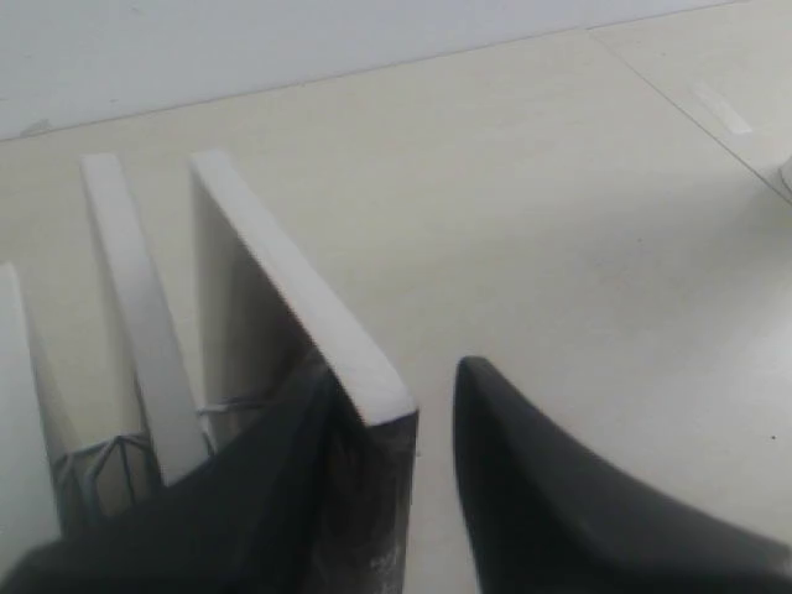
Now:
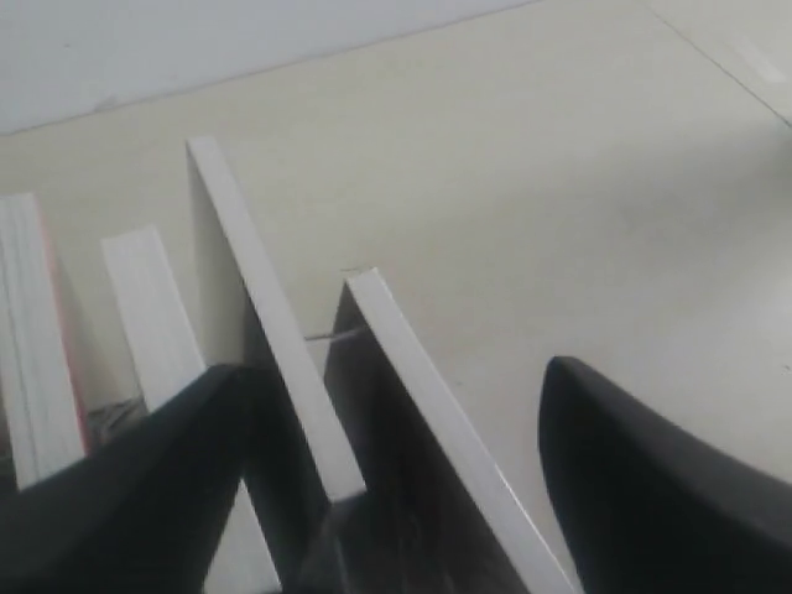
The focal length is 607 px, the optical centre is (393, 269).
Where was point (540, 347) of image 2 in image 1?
hidden
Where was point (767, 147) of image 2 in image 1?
[739, 199]
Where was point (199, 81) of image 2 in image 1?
[144, 107]
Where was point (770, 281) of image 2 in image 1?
[747, 339]
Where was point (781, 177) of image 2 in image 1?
[754, 230]
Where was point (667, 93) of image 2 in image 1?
[636, 141]
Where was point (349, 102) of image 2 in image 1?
[307, 136]
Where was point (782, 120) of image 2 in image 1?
[752, 172]
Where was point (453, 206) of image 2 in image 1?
[414, 249]
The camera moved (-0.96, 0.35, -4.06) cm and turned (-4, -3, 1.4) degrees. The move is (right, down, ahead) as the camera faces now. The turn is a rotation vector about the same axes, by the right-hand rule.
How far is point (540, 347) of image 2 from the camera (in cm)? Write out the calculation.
In image 1: hidden, so can't triangulate
Estimated depth ≈ 43.2 cm
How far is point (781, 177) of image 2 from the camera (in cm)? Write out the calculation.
In image 1: (754, 230)
Lens distortion: small
Corrected for the turn = (754, 230) rotated by (4, 3, -1.4) degrees = (800, 176)
Disparity in x = 800 − 781 = 19 px
Pixels from centre = 800 − 393 = 407 px
Depth = (focal length × move right − pixels from centre × move ahead) / disparity = (607 × (-0.96) − 407 × (-4.06)) / 19 = (-582.72 − (-1652.42)) / 19 = 1069.7 / 19 = 56.3 cm
